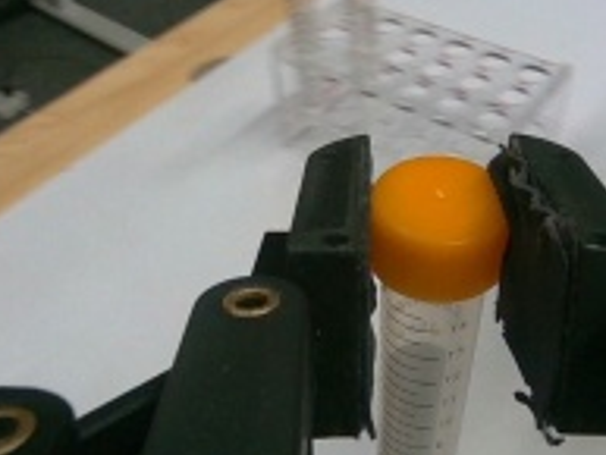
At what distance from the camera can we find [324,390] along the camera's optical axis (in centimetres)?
8.0

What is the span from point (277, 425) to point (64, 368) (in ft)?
1.039

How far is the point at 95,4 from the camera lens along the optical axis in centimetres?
190.2

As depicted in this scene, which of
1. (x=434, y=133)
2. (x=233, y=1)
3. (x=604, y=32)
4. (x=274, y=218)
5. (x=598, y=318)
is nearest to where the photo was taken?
(x=598, y=318)

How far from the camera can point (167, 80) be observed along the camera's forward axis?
0.548 meters

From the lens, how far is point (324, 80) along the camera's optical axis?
38.5 centimetres

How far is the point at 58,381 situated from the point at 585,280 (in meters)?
0.316

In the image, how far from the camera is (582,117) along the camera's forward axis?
1.432 feet

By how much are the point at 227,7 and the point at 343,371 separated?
58.8cm

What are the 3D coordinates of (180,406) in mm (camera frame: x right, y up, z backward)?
(-10, -15, -59)

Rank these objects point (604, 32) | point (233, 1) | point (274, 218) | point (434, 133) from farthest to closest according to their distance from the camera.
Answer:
1. point (233, 1)
2. point (604, 32)
3. point (274, 218)
4. point (434, 133)

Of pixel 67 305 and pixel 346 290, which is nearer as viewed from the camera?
pixel 346 290

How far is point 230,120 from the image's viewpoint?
0.471 metres

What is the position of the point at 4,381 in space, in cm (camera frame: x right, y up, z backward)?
(-14.1, -7.2, -34.7)

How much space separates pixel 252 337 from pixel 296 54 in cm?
34.4

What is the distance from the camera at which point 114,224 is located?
0.412m

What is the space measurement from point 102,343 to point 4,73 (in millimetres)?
1531

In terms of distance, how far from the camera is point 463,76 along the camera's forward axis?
0.368 metres

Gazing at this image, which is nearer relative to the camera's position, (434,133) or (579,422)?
(579,422)

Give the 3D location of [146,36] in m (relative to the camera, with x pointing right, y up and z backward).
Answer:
(-0.395, 0.488, -1.748)

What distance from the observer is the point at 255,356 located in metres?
0.064

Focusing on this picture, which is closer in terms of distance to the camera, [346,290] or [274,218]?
[346,290]

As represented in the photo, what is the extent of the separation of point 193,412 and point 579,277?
4.1 centimetres
